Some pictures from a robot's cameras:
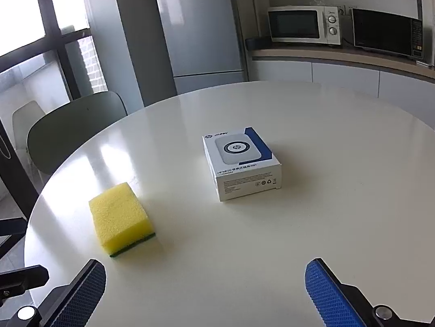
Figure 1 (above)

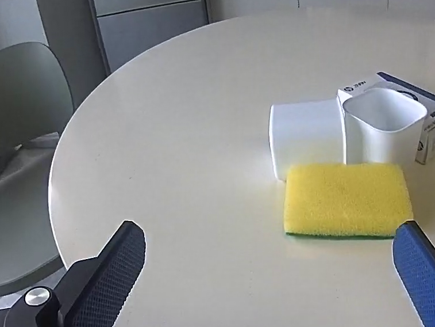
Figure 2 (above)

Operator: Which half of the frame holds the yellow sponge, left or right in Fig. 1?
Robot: left
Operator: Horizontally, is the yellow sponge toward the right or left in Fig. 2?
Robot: right
